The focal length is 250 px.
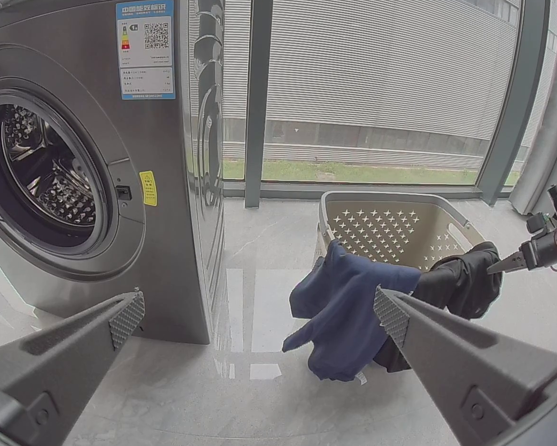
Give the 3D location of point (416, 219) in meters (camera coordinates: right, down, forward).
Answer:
(0.402, 0.003, 0.685)

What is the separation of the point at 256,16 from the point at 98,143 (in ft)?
2.388

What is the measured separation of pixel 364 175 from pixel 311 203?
1.149 feet

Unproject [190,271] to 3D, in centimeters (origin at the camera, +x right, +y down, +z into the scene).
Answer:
(-15.4, 9.0, 42.6)

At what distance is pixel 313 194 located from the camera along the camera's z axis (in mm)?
1222

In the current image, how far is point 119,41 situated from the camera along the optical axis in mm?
189

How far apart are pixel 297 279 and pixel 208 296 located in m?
0.377

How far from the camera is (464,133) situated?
119.4cm

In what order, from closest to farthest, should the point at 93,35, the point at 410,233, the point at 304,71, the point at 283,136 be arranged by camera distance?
the point at 93,35, the point at 410,233, the point at 304,71, the point at 283,136

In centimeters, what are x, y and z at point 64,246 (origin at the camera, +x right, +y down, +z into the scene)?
(-42.2, 6.8, 39.4)

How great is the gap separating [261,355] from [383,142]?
110.0 centimetres

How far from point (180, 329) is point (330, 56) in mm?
1111

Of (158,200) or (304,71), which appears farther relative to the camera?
(304,71)

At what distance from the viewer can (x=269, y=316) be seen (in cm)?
73.0

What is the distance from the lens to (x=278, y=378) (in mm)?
591

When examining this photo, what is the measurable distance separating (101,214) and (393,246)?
0.759 metres

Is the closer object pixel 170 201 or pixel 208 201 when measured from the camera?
pixel 170 201

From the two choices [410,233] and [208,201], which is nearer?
[208,201]

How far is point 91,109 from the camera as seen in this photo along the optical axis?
238mm

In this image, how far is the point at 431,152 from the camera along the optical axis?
49.54 inches

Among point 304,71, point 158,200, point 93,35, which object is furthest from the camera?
point 304,71

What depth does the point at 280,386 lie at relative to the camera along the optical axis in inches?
22.63

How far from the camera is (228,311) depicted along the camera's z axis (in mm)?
728
